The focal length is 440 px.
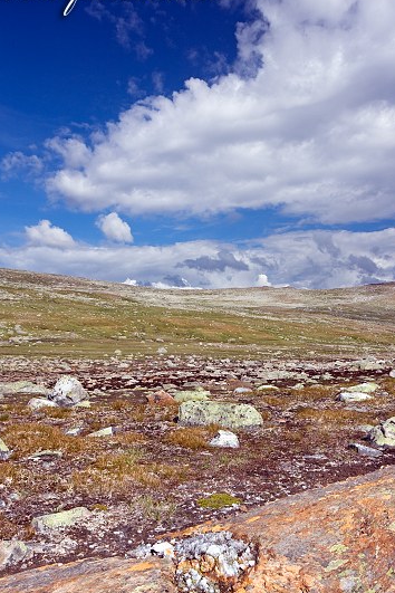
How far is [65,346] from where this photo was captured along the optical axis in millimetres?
73895

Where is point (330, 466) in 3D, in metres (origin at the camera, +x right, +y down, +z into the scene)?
(5.25, 6.70, 17.35)

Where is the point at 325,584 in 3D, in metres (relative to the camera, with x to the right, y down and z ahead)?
(1.58, 3.57, 5.49)

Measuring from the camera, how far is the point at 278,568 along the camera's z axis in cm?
575

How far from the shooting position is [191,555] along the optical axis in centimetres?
625

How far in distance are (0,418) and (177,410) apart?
1053 centimetres

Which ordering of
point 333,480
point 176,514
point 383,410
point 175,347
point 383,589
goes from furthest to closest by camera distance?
point 175,347, point 383,410, point 333,480, point 176,514, point 383,589

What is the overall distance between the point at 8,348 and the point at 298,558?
70818mm

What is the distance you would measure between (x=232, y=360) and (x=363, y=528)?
197ft

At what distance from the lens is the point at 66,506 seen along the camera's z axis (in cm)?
1374

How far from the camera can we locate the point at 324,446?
66.0 ft

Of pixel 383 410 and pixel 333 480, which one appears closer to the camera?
pixel 333 480

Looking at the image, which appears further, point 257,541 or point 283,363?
point 283,363

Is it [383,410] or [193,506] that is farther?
[383,410]

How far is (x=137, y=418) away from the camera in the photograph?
26667 mm

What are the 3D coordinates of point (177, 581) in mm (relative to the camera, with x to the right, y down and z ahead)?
(-254, 3738, 5855)

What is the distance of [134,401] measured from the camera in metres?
33.0

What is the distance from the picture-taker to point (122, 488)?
14750 millimetres

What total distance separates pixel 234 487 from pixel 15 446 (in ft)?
34.2

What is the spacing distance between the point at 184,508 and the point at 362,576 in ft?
27.9

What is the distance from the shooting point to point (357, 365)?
195ft

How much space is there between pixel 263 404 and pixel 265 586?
86.2ft

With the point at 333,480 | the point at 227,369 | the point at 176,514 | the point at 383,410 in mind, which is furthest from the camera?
the point at 227,369
